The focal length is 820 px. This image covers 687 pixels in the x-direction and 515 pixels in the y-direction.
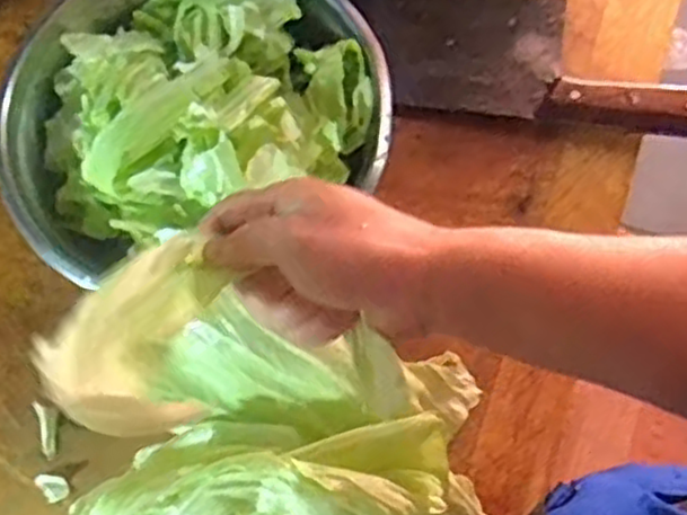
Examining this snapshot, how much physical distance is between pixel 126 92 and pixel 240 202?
0.449 ft

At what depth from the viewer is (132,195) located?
506 mm

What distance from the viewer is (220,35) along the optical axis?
0.545 metres

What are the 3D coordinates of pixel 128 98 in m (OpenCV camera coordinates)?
(-0.128, -0.092, 0.506)

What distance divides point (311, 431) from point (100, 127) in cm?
22.3

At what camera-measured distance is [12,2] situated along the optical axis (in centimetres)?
63.0

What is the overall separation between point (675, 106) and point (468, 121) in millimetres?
135

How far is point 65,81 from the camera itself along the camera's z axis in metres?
0.556

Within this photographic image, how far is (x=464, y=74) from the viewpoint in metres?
0.586

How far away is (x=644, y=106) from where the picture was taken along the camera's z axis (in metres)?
0.555

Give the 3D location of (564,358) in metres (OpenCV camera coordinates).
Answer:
(0.102, 0.047, 0.370)

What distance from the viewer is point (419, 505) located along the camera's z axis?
0.430 m

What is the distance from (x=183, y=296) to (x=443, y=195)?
9.18 inches

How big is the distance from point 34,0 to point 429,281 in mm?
422

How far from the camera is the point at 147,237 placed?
512mm

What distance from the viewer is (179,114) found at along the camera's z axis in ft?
1.637

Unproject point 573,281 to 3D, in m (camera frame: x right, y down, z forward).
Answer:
(0.100, 0.011, 0.354)

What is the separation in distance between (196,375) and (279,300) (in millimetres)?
139
